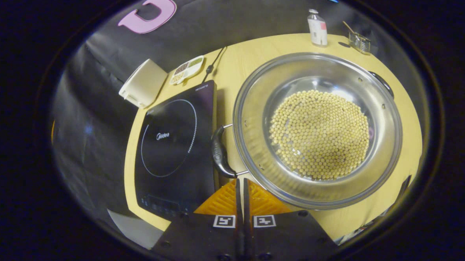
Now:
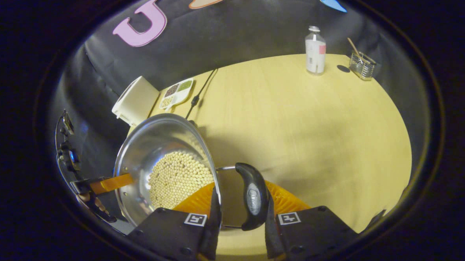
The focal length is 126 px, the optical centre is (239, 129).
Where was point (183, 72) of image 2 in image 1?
[192, 52]
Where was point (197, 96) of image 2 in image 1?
[211, 65]
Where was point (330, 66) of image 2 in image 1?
[332, 42]
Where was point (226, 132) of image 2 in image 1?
hidden
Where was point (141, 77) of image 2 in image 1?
[149, 60]
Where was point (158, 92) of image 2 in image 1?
[166, 73]
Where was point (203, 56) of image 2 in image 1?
[212, 35]
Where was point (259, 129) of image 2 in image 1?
hidden
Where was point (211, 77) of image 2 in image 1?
[222, 52]
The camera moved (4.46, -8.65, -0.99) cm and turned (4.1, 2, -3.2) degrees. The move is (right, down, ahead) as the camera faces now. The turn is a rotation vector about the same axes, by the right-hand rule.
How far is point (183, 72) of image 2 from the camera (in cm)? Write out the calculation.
In image 1: (192, 52)
Lens distortion: too large to triangulate
Depth by eye ~ 47.1 cm
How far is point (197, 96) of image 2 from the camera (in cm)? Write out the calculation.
In image 1: (211, 65)
Lens distortion: too large to triangulate
Depth by eye ~ 37.2 cm
